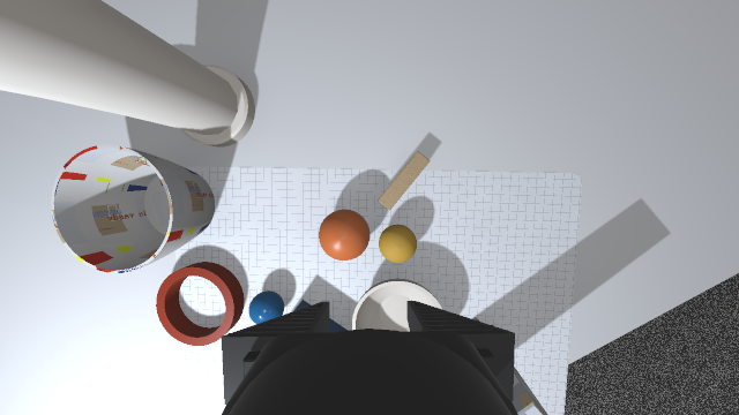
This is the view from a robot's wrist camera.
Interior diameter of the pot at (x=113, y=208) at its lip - 0.115 metres
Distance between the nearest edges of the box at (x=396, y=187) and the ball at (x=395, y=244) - 0.017 metres
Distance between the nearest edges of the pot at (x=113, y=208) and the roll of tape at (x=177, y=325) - 0.026 metres
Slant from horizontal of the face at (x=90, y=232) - 82°
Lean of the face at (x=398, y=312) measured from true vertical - 90°
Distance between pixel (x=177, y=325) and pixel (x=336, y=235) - 0.240 metres
